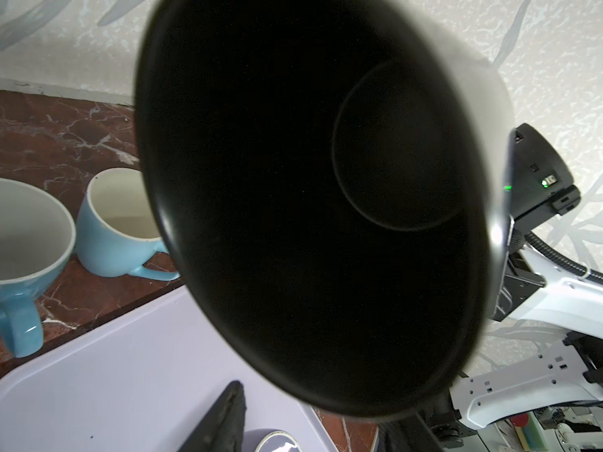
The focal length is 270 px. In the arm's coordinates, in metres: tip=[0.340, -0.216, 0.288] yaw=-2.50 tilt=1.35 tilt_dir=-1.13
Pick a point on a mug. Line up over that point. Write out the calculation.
Mug: pixel (0, 233)
Where the gripper would land: below the picture
Gap right in the picture ≈ -0.161 m
Gap up in the picture ≈ 0.145 m
Picture right, in the arm's axes = (cos(yaw), sin(yaw)) = (cos(-2.50), sin(-2.50)) = (-0.801, -0.598)
Picture up, in the arm's axes = (-sin(yaw), cos(yaw)) = (0.598, -0.801)
Move = gap right * picture right + gap up * picture up = -0.161 * (-0.801, -0.598) + 0.145 * (0.598, -0.801) = (0.216, -0.020) m
New position = tip + move = (0.340, -0.216) + (0.216, -0.020) = (0.556, -0.236) m
Length of the move = sqrt(0.216^2 + (-0.020)^2) = 0.217 m
Already lined up (within 0.02 m)? 0.217 >= 0.02, so no
